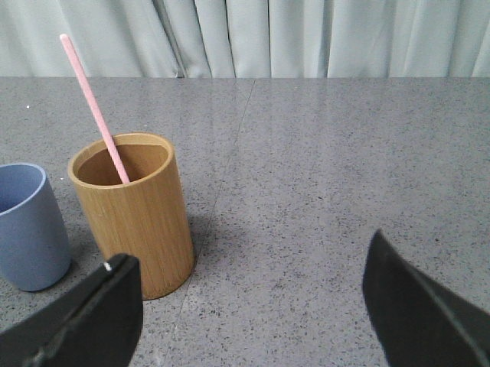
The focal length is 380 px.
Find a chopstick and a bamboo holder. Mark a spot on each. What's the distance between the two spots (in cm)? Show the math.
Chopstick: pixel (93, 107), depth ≈ 31.4 cm
Bamboo holder: pixel (134, 222), depth ≈ 29.2 cm
Gap across the image ≈ 10.0 cm
Depth gap = 31.4 − 29.2 = 2.2 cm
Distance = √(gap across the image² + depth gap²) = √(10.0² + 2.2²) = 10.2 cm
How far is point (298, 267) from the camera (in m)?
0.365
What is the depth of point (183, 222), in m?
0.335
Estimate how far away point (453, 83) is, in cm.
67.2
